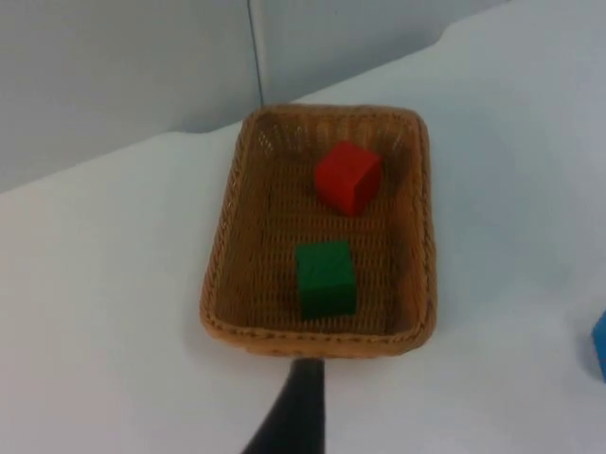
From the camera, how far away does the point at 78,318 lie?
21.92 inches

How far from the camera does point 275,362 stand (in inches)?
20.39

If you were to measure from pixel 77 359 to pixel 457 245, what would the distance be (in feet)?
1.245

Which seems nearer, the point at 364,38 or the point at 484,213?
the point at 484,213

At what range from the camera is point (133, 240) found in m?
0.612

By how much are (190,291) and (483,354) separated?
27.9cm

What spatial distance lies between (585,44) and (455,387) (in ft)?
1.778

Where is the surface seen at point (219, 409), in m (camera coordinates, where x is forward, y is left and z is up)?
(0.494, 0.074, -0.145)

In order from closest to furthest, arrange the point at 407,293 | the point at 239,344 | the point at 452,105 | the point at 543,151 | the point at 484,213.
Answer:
1. the point at 239,344
2. the point at 407,293
3. the point at 484,213
4. the point at 543,151
5. the point at 452,105

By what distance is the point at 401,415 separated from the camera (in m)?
0.484

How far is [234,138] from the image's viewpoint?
0.703 meters

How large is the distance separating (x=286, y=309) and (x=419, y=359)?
12.8 cm

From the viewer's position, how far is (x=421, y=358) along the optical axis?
51.4cm

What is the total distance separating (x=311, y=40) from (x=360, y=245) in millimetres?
299

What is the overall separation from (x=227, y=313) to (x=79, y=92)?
308mm

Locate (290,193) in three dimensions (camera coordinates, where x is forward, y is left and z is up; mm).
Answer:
(628, 18, 48)

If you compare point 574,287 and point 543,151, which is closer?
point 574,287

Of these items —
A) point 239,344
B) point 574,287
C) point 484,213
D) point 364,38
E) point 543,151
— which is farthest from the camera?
point 364,38

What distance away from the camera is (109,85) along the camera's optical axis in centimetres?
63.6

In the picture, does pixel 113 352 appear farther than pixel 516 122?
No

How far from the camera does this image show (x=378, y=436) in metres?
0.474

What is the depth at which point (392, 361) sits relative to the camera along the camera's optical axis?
51.4 cm

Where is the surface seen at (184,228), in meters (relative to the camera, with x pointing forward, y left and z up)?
(0.619, 0.131, 0.010)
